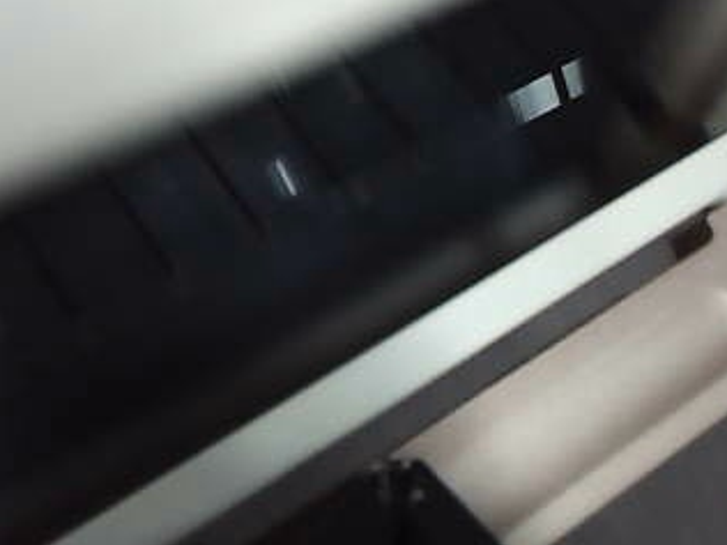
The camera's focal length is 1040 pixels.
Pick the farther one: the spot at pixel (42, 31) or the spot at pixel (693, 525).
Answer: the spot at pixel (693, 525)
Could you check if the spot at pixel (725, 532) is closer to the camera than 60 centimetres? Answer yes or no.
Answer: yes
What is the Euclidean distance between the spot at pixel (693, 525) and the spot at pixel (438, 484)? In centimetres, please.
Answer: 21.1 centimetres
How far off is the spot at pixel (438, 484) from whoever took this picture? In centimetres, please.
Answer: 12.1 centimetres
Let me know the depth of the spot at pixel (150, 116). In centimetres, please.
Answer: 11.8 centimetres
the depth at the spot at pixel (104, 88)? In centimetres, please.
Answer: 11.7 centimetres
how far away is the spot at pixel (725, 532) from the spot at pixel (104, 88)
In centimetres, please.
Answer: 25.2 centimetres
